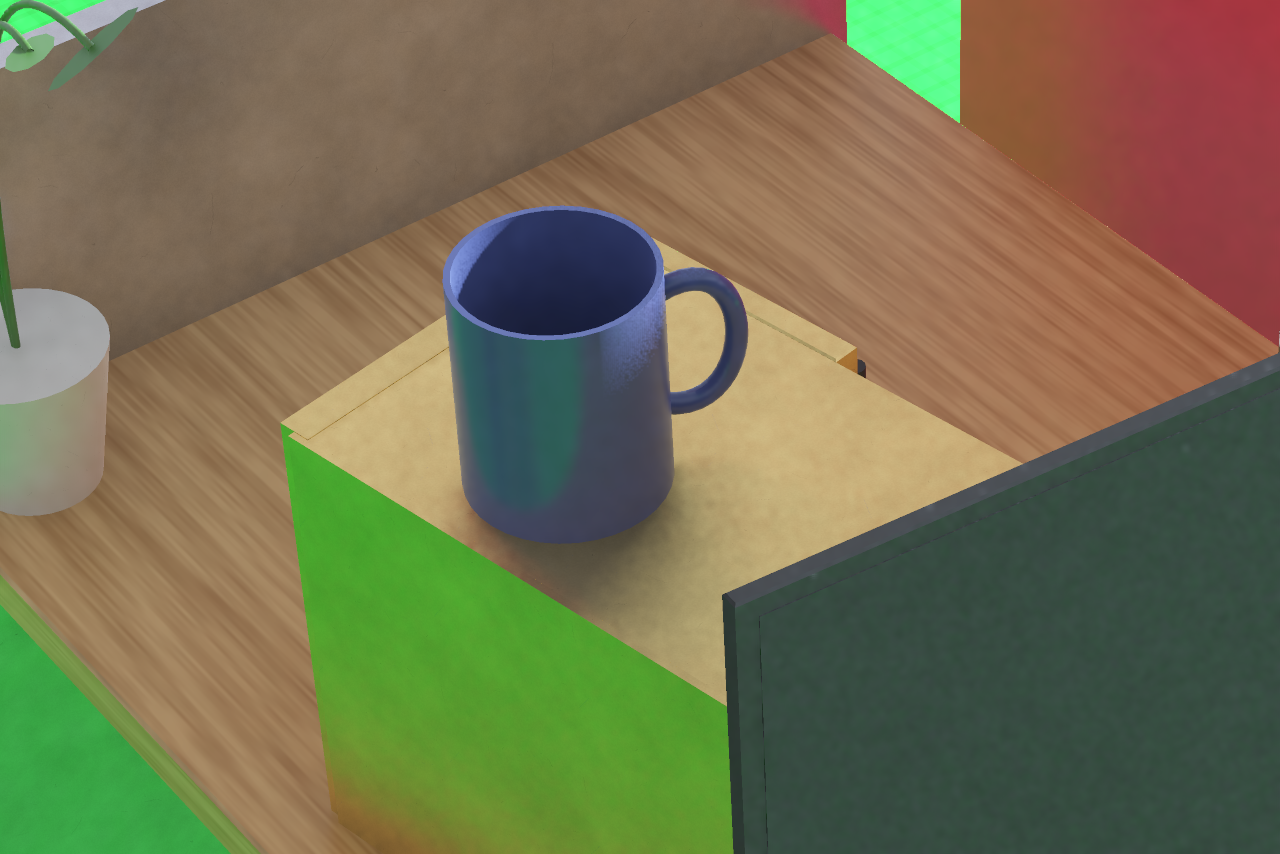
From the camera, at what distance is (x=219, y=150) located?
7.122 feet

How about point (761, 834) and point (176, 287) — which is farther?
point (176, 287)

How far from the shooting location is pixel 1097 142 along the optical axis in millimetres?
2438

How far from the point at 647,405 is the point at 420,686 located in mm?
196

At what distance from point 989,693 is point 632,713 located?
286 mm

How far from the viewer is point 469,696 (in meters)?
1.77

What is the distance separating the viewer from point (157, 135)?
2.14 metres

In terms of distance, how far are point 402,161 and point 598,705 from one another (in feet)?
2.07

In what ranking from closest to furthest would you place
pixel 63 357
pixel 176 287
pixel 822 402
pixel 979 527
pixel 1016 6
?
1. pixel 979 527
2. pixel 822 402
3. pixel 63 357
4. pixel 176 287
5. pixel 1016 6

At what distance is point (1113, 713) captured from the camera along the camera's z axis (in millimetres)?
1466

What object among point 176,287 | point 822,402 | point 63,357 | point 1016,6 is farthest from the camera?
point 1016,6

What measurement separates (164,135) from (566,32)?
0.26 meters

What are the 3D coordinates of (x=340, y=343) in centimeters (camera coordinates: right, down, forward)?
(-16.3, -4.5, 220.3)

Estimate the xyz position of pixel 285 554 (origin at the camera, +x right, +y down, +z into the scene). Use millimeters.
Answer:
(-181, 65, 2070)

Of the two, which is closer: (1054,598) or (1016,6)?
(1054,598)

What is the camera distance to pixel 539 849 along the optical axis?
179.1 cm

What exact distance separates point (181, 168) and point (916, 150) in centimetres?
43.2

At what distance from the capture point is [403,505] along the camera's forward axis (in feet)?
5.67

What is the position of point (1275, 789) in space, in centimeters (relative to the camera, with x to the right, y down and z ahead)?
(24.2, 13.8, 154.6)

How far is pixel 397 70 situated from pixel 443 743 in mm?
534

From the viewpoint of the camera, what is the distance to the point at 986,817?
146.0 centimetres

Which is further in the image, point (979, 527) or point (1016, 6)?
point (1016, 6)

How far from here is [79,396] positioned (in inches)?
80.92
